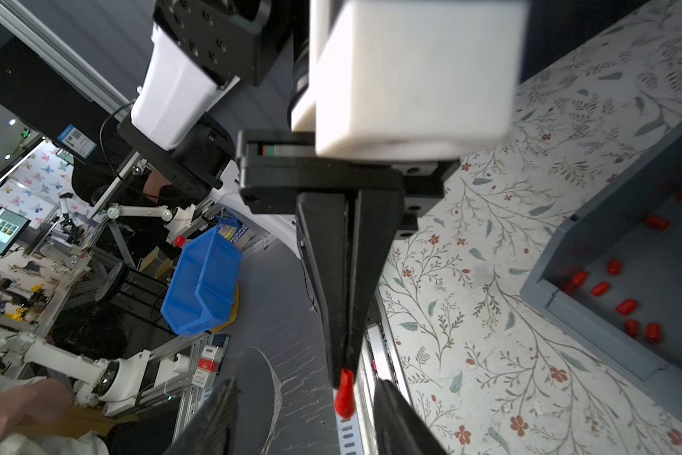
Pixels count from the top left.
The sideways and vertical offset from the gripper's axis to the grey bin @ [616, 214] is 352mm right and 28mm down.
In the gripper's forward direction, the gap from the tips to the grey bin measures 233mm.
